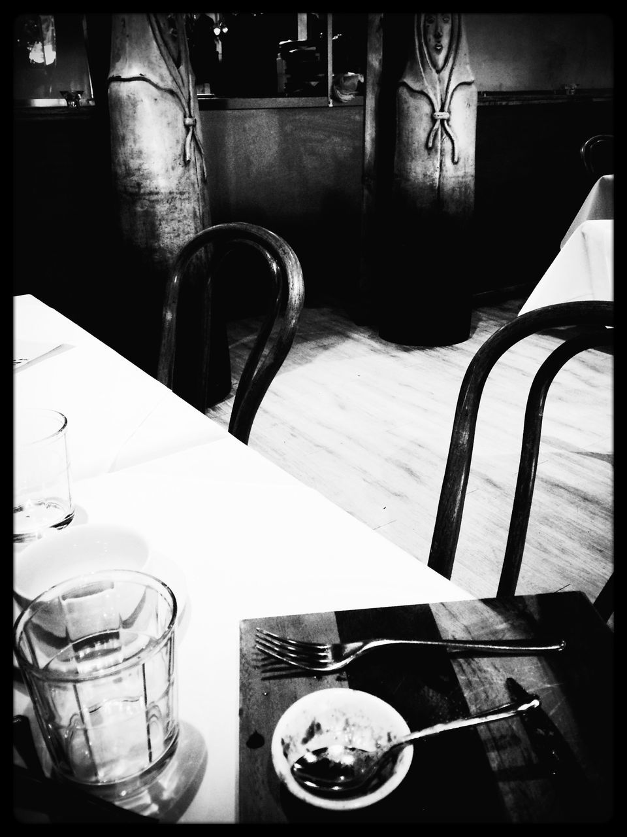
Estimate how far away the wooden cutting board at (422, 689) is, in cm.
47.9
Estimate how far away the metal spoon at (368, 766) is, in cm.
41.4
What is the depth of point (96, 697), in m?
0.438
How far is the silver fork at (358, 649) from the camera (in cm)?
52.1
